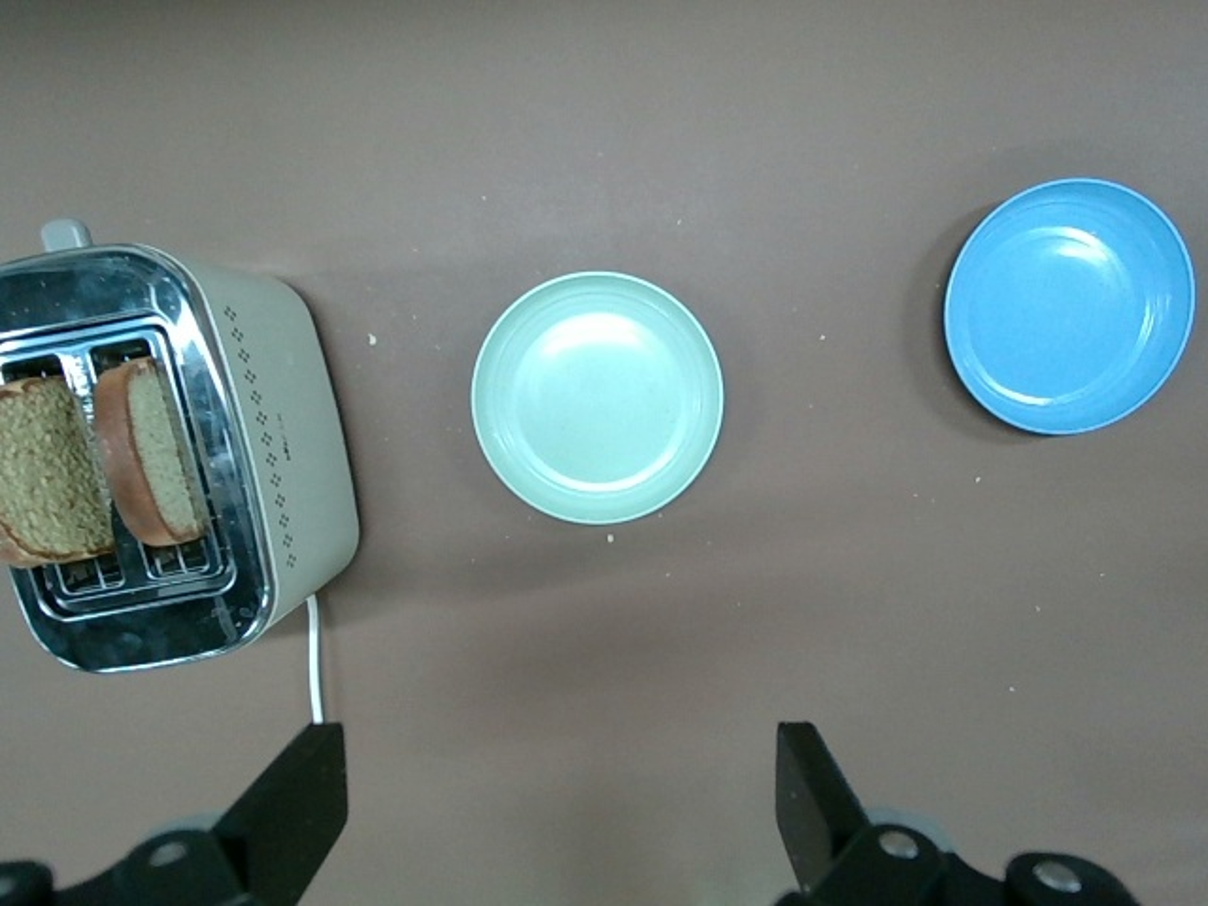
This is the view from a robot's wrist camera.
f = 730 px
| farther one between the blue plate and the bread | the blue plate |
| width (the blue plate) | 205 millimeters |
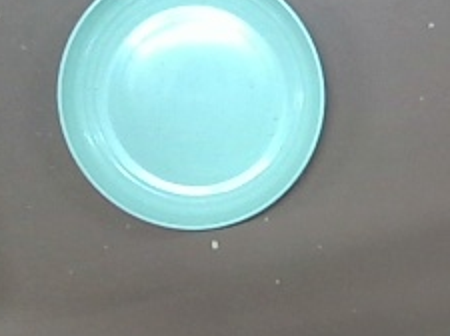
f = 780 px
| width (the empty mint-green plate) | 201 millimeters |
